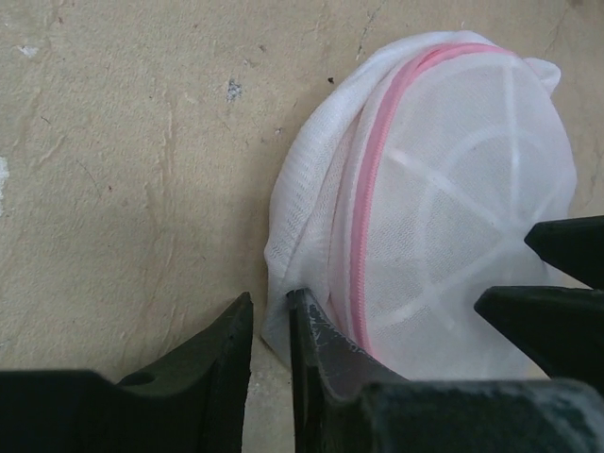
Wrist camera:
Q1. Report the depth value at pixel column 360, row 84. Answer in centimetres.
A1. 14.6 centimetres

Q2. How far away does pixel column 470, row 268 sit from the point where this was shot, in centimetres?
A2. 15.4 centimetres

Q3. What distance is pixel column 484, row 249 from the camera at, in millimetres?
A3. 156 millimetres

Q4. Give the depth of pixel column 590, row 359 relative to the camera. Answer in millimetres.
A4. 122 millimetres

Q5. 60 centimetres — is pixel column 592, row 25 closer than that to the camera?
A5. yes

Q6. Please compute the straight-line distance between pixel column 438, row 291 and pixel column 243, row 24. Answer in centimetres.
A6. 12.3 centimetres

